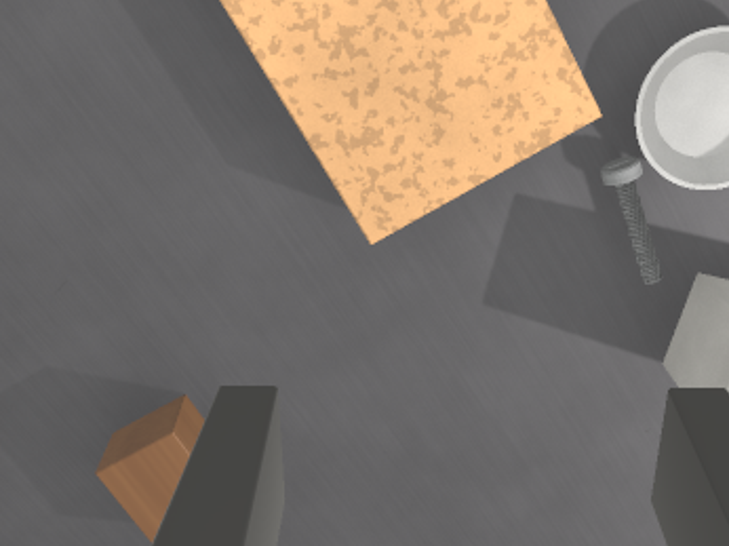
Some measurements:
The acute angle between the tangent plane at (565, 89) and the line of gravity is 90 degrees.
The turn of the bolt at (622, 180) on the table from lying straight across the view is 69 degrees.
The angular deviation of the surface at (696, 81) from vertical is 90 degrees.
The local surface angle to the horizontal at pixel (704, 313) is 90 degrees.
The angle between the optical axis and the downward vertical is 21 degrees.
